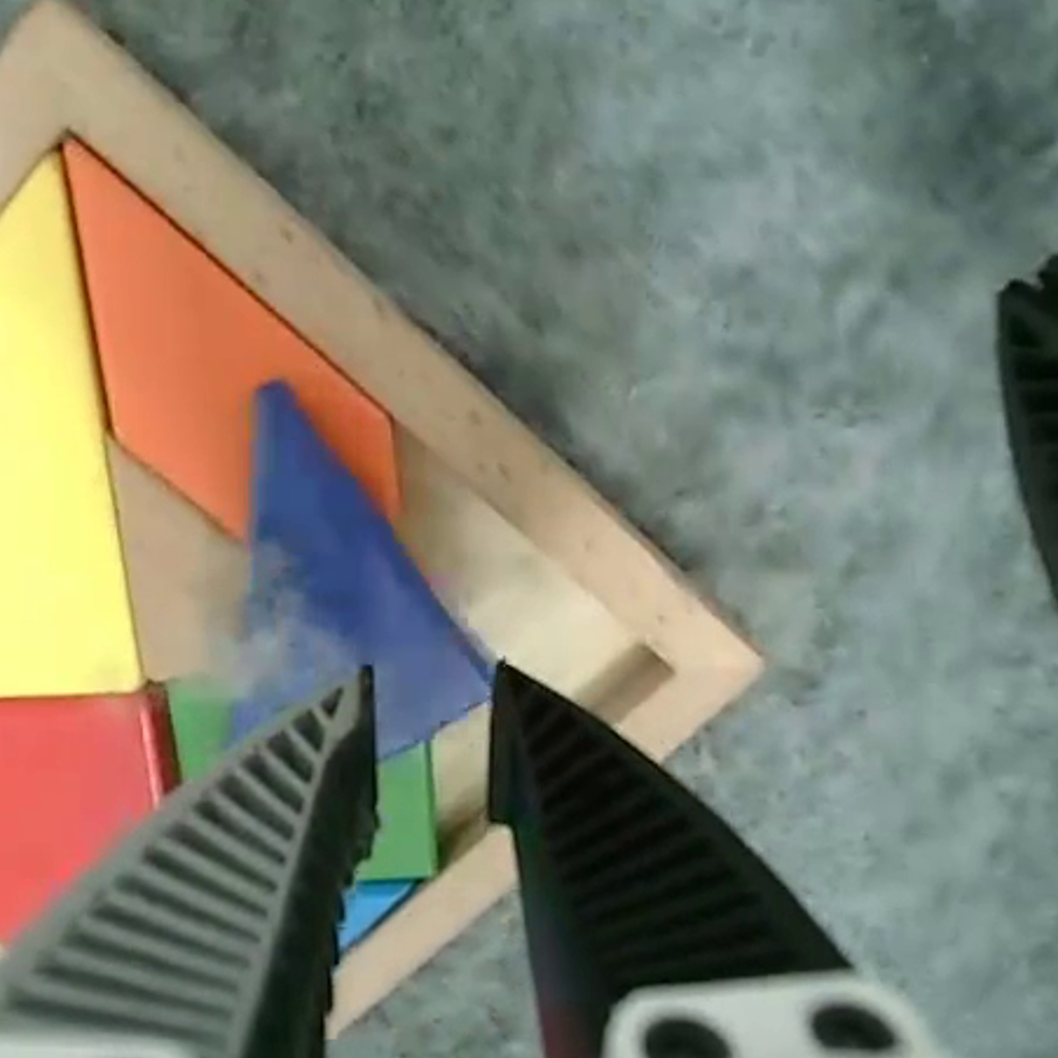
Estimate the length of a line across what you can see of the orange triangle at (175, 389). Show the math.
Actual size ≈ 2.5 cm
Opposite edges: (123, 448), (256, 300)
Size in the image = √((256 − 123)² + (448 − 300)²) = 199 px
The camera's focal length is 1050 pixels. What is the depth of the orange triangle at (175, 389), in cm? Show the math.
Depth = focal length × actual size / size in the image = 1050 × 2.5 / 199 = 13.2 cm
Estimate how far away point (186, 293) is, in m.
0.121
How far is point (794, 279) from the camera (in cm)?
12.6
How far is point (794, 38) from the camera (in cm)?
11.6
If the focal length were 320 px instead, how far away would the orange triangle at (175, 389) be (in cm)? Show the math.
Depth = focal length × actual size / size in the image = 320 × 2.5 / 199 = 4.0 cm
